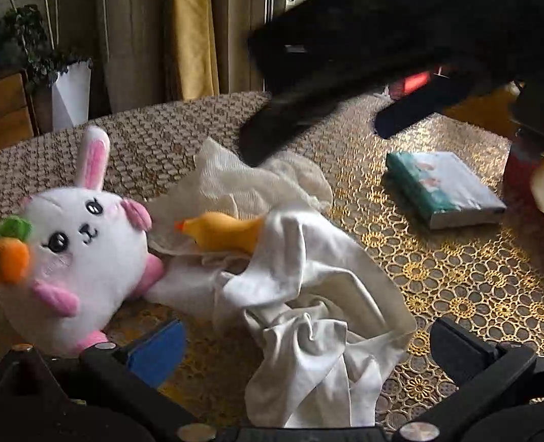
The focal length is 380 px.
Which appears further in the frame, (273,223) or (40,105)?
(40,105)

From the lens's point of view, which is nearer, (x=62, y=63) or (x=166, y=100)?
(x=62, y=63)

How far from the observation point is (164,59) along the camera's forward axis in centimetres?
145.7

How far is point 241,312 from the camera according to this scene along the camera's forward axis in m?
0.192

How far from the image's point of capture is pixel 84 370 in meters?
0.082

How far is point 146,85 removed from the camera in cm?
151.3

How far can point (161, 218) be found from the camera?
294mm

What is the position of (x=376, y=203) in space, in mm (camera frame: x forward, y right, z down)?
(337, 95, -16)

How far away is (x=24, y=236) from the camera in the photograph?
16.3cm

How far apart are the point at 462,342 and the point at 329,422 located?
84 mm

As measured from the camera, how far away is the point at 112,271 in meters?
0.194

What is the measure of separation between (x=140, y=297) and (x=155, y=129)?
0.310m

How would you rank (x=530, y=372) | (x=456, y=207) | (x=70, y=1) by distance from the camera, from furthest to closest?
(x=70, y=1) → (x=456, y=207) → (x=530, y=372)

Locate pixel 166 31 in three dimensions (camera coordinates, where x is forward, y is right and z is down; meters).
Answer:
(1.369, -0.440, -0.762)

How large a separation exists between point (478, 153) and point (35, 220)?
48.5 centimetres

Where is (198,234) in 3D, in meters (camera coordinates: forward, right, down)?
(0.251, -0.049, 0.009)

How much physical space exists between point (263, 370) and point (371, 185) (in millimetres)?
242

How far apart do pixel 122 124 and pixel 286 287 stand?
0.424 meters

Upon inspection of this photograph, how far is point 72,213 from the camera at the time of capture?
0.185m

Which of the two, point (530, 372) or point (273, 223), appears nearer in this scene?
point (530, 372)

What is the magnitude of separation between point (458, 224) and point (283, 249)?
0.173 meters

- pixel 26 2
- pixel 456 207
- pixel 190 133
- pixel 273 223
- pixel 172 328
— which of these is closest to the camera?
pixel 172 328

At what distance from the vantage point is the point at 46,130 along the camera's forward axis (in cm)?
139.0
